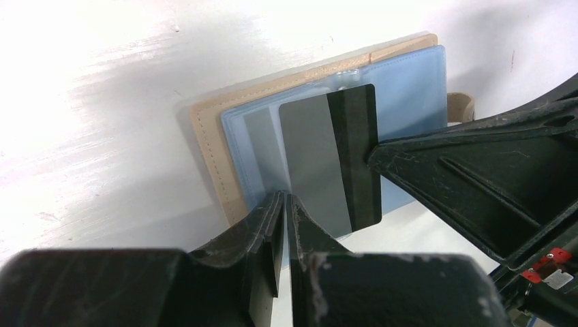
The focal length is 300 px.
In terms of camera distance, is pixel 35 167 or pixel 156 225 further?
pixel 156 225

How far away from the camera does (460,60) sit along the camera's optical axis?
0.680 ft

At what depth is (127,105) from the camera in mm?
119

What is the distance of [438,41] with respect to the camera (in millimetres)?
193

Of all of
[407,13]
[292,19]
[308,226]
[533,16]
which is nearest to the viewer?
[308,226]

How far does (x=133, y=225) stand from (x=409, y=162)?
135 mm

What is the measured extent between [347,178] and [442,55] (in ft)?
0.310

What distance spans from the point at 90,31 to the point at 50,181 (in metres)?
0.059

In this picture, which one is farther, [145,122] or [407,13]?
[407,13]

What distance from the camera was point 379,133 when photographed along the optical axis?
173 mm

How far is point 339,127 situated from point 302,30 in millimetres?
53

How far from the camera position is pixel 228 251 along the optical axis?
0.075 meters

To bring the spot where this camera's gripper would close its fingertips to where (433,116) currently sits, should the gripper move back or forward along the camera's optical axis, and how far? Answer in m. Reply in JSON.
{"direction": "forward", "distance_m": 0.036}

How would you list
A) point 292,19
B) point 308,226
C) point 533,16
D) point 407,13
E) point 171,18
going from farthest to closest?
1. point 533,16
2. point 407,13
3. point 292,19
4. point 171,18
5. point 308,226

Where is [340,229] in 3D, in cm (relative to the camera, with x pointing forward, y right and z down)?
(18.3, 2.9, 3.8)

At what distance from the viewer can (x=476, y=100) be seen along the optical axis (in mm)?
227

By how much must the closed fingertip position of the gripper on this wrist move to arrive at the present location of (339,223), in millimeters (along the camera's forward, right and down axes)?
(32, 33, 18)

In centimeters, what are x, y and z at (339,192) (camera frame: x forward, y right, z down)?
(17.4, 2.7, 1.5)

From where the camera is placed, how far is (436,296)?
1.17 inches

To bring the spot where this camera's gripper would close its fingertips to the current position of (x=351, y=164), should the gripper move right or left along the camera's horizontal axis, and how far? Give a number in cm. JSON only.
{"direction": "right", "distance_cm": 3.8}

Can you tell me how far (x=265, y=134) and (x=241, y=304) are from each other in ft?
0.312

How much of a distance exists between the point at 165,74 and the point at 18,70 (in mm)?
47

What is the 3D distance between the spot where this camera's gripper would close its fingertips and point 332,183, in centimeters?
3.5

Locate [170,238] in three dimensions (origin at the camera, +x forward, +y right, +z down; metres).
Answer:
(0.139, -0.058, 0.034)

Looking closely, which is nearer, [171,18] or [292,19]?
[171,18]

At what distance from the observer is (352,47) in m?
0.163

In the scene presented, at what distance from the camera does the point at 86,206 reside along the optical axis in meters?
0.120
